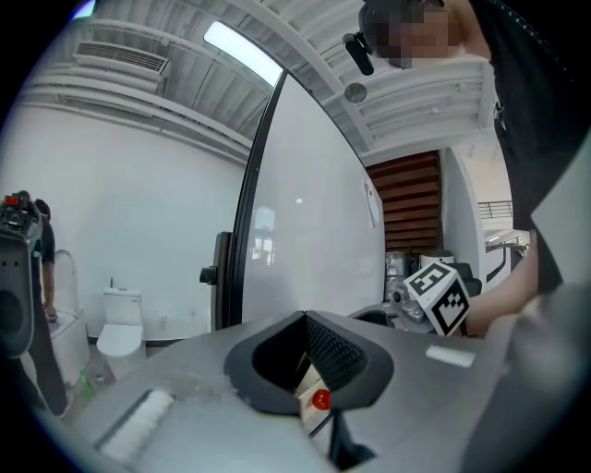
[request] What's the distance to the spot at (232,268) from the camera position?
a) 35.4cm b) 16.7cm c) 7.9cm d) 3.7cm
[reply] b) 16.7cm
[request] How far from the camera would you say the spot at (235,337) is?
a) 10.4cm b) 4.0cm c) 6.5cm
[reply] c) 6.5cm
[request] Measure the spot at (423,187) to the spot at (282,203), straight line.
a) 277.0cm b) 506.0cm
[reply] a) 277.0cm
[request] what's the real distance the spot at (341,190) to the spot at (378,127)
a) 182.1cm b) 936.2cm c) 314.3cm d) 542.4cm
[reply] a) 182.1cm
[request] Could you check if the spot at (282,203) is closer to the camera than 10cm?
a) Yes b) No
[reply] b) No
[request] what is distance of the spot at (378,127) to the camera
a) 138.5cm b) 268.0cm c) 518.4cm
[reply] a) 138.5cm
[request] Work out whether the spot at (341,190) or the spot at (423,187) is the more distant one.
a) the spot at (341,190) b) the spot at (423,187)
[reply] b) the spot at (423,187)
